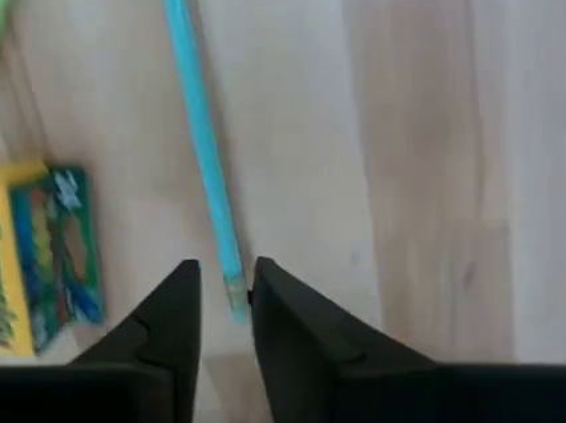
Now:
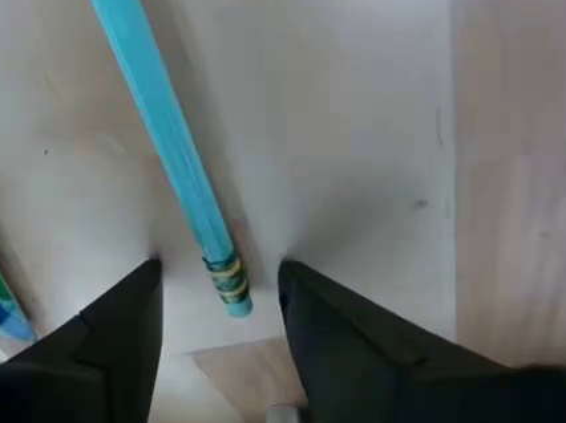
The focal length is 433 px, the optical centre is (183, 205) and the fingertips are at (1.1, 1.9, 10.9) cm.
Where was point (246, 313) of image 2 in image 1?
[244, 325]
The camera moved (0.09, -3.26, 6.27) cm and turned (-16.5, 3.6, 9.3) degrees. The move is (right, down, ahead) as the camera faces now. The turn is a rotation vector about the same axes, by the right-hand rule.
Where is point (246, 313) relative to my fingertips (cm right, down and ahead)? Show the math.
Match in image 1: (244, 325)
Lens distortion: small
Corrected for the turn = (244, 325) rotated by (16.5, -3.6, -9.3) degrees = (223, 189)
Shift in y = 189 - 313 = -124 px
Pixels from centre = 189 - 205 = -16 px
Depth = (focal length * move down - pixels from centre * move ahead) / shift = (433 * (-3.26) - (-16) * 6.27) / (-124) = (-1411.58 - (-100.32)) / (-124) = -1311.26 / (-124) = 10.6 cm
Right of the camera = (x - centre x) * depth / focal length = (246 - 183) * 10.6 / 433 = 1.5 cm
Down from the camera = (y - centre y) * depth / focal length = (313 - 205) * 10.6 / 433 = 2.6 cm
Offset = (right, down, depth) - fingertips = (1.5, 2.6, 10.6) - (1.1, 1.9, 10.9) = (0.4, 0.7, -0.3) cm
Is that point where the fingertips would close? yes
